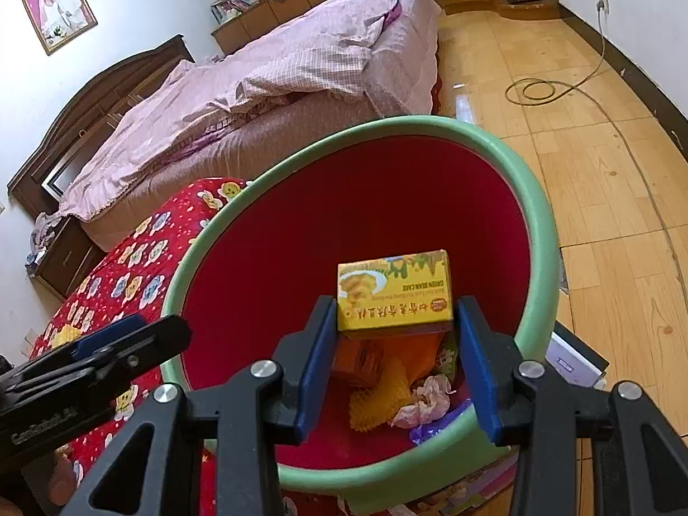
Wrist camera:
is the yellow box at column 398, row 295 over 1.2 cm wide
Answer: Yes.
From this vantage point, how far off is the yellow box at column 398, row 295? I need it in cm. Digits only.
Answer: 11.4
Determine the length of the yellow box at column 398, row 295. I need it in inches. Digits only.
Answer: 1.5
